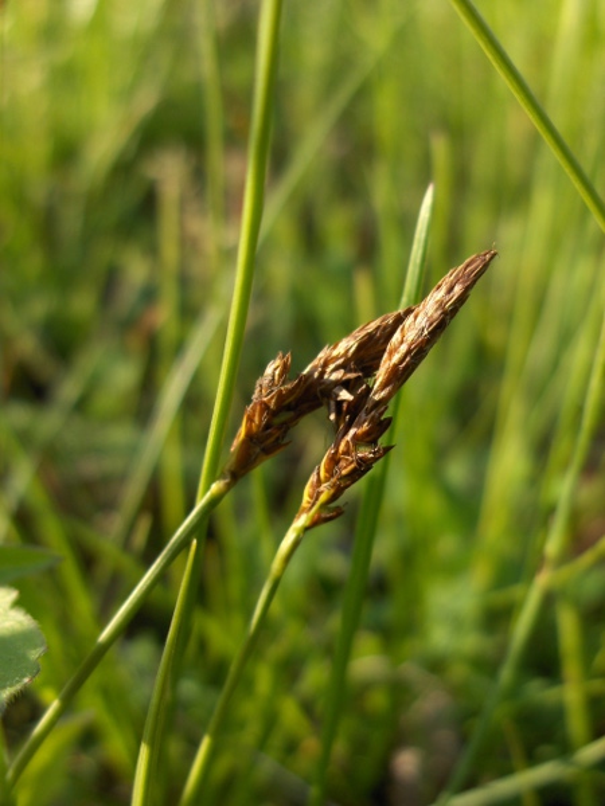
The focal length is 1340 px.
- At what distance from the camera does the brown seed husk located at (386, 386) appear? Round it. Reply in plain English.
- It's about 4in away.
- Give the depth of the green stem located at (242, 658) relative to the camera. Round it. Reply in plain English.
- Approximately 4in.
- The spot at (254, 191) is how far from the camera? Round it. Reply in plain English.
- That's 4in.
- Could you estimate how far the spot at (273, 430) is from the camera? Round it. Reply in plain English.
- About 4in.
